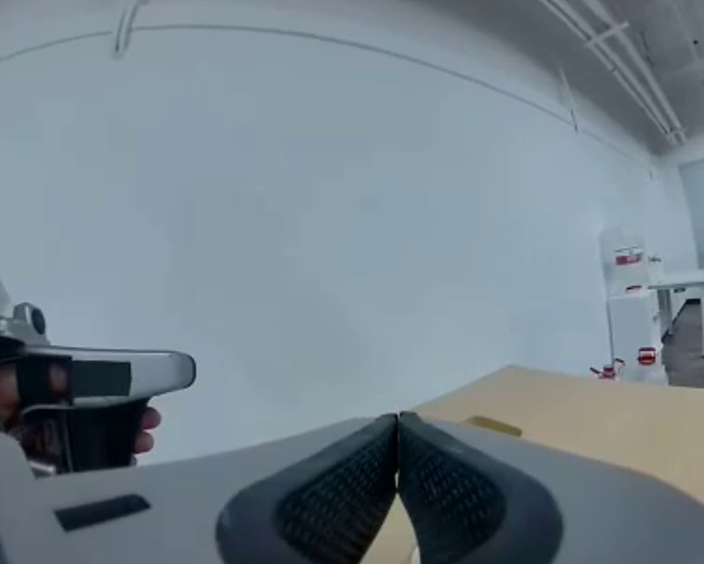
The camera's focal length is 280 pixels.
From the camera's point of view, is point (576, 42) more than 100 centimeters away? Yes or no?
yes
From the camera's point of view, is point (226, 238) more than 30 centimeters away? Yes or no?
yes
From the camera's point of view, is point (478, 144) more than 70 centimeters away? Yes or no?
yes
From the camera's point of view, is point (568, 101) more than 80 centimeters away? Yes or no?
yes
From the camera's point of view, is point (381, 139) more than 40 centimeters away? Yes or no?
yes
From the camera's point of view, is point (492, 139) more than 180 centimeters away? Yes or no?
no
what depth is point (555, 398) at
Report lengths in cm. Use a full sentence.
From the look of it, point (555, 398) is 64.8 centimeters from the camera.
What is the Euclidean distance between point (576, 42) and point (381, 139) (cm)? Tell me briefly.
The estimated distance from point (381, 139) to point (576, 42) is 284.6 centimeters.
